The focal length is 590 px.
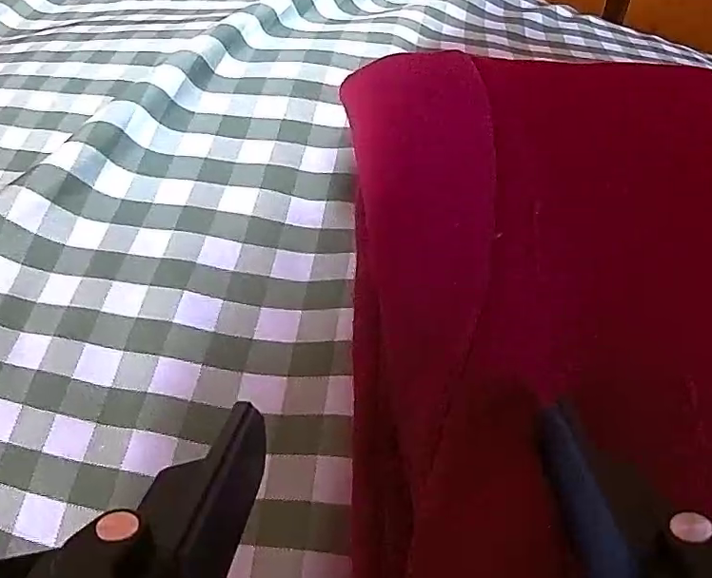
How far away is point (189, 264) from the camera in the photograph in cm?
20.5

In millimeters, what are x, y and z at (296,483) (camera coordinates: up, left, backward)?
(-53, 17, -154)

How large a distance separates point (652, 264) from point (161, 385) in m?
0.153

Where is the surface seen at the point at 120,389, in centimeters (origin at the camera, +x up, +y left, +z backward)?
(-3.1, 7.3, -17.0)

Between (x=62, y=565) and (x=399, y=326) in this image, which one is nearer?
(x=62, y=565)

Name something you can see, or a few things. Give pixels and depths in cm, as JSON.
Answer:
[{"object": "dark red garment", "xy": [637, 280], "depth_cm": 15.7}]

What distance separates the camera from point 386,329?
148 mm

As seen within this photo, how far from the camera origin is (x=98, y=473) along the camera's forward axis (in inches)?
5.96

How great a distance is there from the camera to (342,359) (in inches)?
7.14

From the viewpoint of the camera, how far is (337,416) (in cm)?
16.8

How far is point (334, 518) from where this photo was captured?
0.147 meters

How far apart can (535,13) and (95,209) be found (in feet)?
1.068

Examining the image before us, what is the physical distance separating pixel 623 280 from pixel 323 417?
0.095m

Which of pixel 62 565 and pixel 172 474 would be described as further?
pixel 172 474

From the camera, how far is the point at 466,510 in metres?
0.115

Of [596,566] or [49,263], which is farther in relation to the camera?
[49,263]

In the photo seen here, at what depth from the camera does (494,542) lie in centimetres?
11.0

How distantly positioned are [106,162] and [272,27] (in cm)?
12.8
